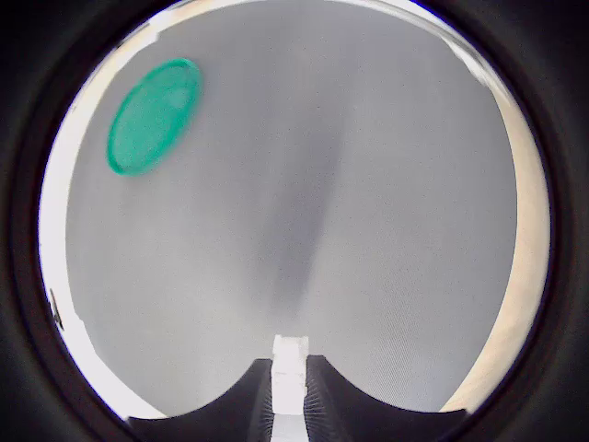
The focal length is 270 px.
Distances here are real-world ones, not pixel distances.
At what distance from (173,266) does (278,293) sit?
5.5 cm

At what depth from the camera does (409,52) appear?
0.10 meters

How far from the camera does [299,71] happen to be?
10.6 centimetres

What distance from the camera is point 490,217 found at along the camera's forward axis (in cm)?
9.7

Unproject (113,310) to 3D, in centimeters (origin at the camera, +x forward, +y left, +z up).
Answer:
(12.3, 13.4, -6.0)

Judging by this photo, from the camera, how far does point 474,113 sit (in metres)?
0.10

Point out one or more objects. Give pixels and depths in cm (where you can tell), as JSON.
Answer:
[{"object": "white terminal", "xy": [289, 373]}, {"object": "lid", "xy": [153, 115], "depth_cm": 11.3}]

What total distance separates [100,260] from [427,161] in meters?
0.21

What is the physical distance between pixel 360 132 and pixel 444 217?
54 millimetres

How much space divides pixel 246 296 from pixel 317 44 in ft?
0.45

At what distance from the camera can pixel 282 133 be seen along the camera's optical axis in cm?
10.8

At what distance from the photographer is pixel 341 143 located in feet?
0.34

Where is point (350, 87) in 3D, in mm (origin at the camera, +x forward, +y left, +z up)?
(104, -25, 68)

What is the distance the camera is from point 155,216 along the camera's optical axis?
0.12 metres

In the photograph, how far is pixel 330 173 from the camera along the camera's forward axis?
0.11 m
